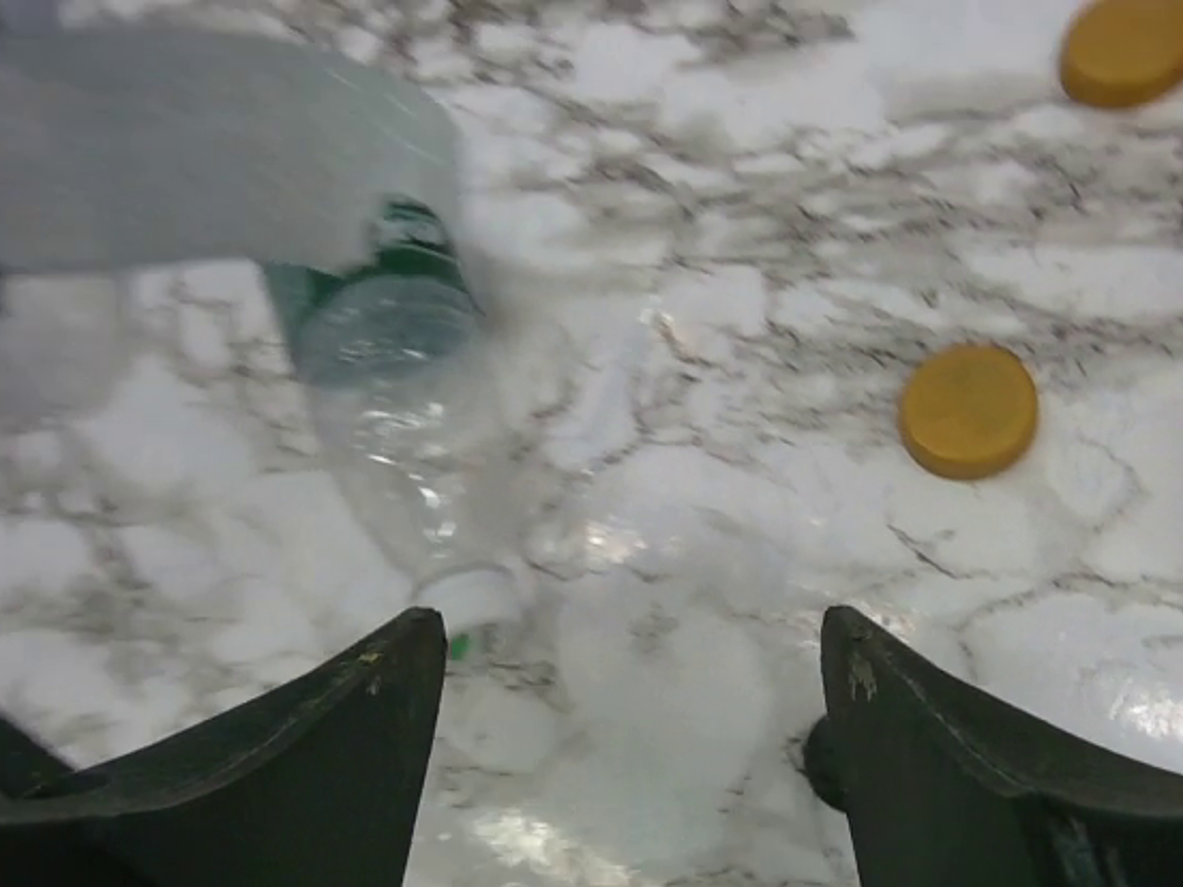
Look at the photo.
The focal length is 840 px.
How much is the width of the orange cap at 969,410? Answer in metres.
I'd estimate 0.039 metres.
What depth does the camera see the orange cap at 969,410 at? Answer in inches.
Around 9.7 inches.
